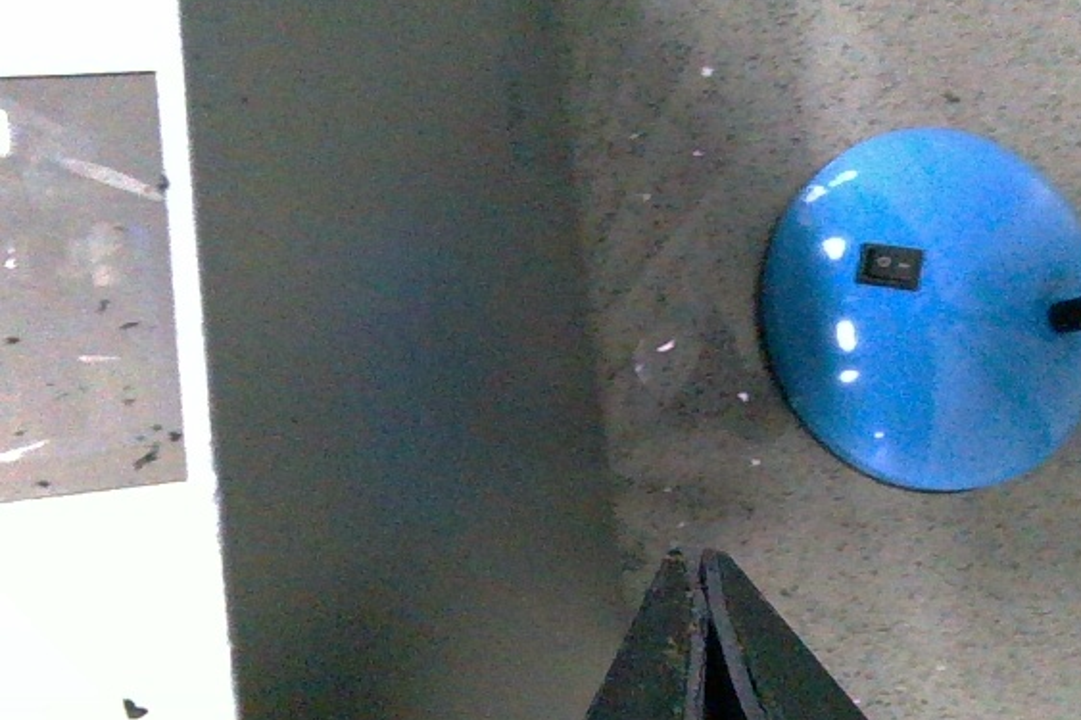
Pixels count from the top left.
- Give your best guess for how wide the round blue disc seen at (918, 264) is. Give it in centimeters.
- 10.6cm or so.
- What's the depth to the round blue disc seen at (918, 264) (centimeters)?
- Estimated at 26.5cm.
